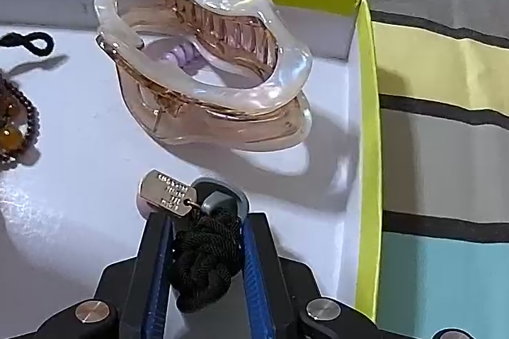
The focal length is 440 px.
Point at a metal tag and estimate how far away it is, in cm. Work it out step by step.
Position in the image: (161, 191)
Edge pixels: (141, 181), (194, 207)
Size in pixels = sqrt((194 - 141)^2 + (207 - 181)^2) = 59 px
Actual size: about 1.7 cm
Depth = focal length * actual size / size in pixels = 440 * 1.7 / 59 = 12.7 cm
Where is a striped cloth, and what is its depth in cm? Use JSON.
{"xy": [490, 236], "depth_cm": 12.7}
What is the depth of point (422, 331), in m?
0.112
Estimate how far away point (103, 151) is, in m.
0.156
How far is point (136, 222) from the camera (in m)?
0.140
